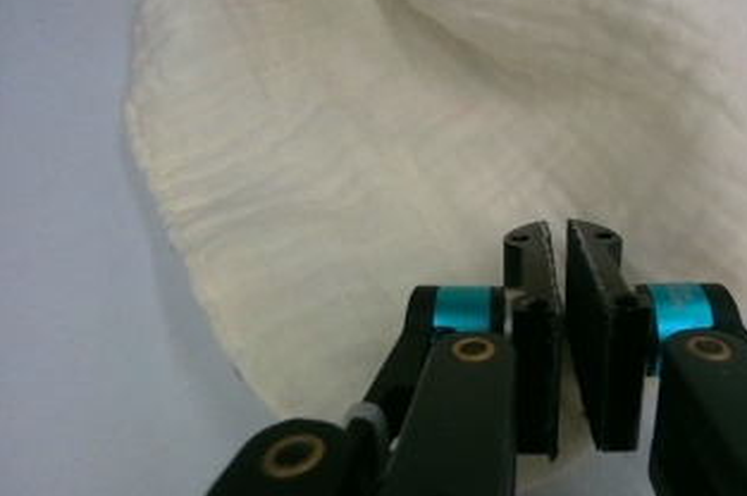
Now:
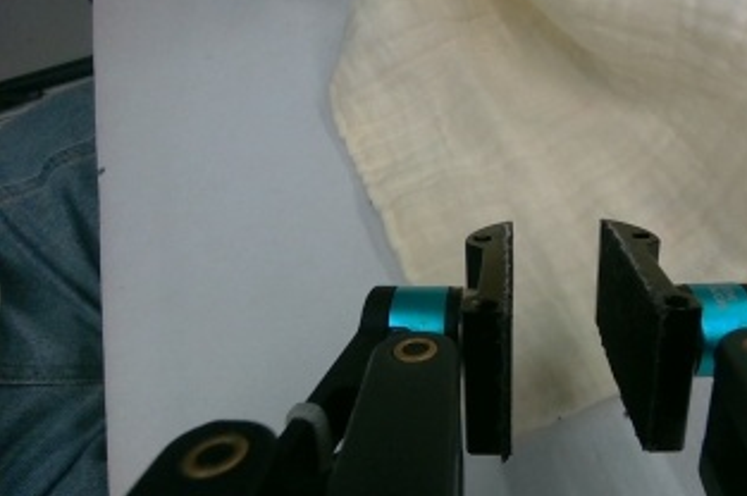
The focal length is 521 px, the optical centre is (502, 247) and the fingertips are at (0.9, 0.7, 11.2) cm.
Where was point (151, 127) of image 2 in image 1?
out of view
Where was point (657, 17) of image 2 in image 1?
out of view
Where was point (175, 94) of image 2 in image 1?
out of view
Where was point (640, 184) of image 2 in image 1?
[533, 205]
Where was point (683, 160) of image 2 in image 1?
[586, 175]
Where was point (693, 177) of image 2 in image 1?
[597, 196]
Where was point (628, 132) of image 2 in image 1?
[520, 141]
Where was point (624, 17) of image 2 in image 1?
out of view
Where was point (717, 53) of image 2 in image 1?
[631, 41]
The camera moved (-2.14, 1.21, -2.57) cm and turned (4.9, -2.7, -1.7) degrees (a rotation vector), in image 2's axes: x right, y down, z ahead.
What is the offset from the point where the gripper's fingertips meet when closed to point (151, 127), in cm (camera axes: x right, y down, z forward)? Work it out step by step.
In image 1: out of view, so can't triangulate
Depth ≈ 18.7 cm
Right of the camera ≈ -12.8 cm
Down from the camera ≈ -4.4 cm
From the fingertips = (right, down, depth) - fingertips = (-12.8, -4.4, 18.7) - (0.9, 0.7, 11.2) = (-13.7, -5.1, 7.5) cm
Is that point where the fingertips would close? no
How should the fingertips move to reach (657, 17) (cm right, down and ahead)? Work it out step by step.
In image 1: out of view, so can't triangulate
Depth ≈ 15.3 cm
Right of the camera = (x - centre x) × depth / focal length = (657 - 502) × 15.3 / 521 = 4.6 cm
Down from the camera = (y - centre y) × depth / focal length = (17 - 247) × 15.3 / 521 = -6.8 cm
From the fingertips = (right, down, depth) - fingertips = (4.6, -6.8, 15.3) - (0.9, 0.7, 11.2) = (3.7, -7.5, 4.1) cm
Is that point where the fingertips would close? no
